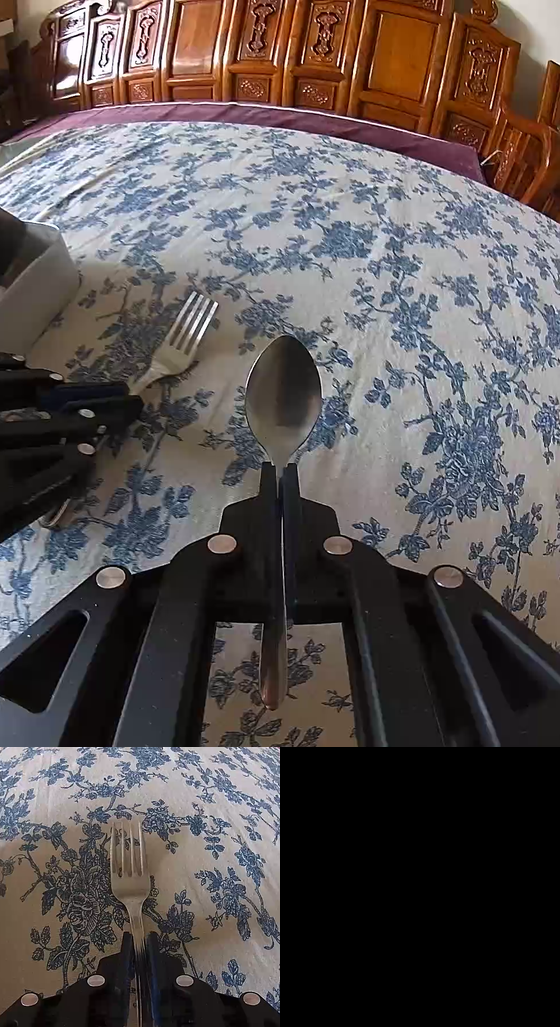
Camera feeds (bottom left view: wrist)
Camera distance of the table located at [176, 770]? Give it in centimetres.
22.2cm
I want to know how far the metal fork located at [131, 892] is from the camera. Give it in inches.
5.7in
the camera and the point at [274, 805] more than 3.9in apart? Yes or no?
Yes
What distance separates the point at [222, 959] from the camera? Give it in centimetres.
13.0cm
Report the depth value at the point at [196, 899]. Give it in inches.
5.8in
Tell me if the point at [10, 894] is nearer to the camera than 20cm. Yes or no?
Yes
